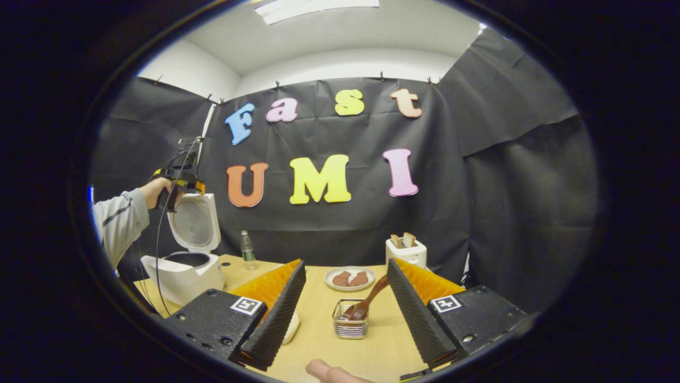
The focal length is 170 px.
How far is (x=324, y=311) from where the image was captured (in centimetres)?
41.1

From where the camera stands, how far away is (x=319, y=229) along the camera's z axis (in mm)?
972

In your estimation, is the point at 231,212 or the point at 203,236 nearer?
the point at 203,236

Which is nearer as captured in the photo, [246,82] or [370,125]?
[370,125]

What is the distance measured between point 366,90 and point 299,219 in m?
1.153

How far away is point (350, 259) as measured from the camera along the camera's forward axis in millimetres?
939

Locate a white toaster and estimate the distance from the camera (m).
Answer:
(406, 250), 0.550 m

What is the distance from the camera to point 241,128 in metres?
1.059

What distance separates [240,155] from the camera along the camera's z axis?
1047mm

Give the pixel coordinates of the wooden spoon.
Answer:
(366, 304)

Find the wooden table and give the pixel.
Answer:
(372, 351)

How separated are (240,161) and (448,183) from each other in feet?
4.638

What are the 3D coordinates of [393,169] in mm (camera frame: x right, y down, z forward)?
(307, -168, 975)

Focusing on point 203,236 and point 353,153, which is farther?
point 353,153

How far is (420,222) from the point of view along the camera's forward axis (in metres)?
0.932

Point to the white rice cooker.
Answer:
[183, 274]

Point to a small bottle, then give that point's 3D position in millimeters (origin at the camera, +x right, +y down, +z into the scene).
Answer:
(246, 249), at (-465, 298, 692)

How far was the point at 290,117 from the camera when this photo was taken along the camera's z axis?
1062 mm

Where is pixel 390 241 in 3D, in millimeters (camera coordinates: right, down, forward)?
(206, 229, 690)

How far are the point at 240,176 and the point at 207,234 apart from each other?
701mm

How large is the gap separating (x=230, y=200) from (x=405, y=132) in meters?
1.305

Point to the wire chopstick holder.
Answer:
(349, 327)

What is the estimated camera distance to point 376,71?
1.107 metres
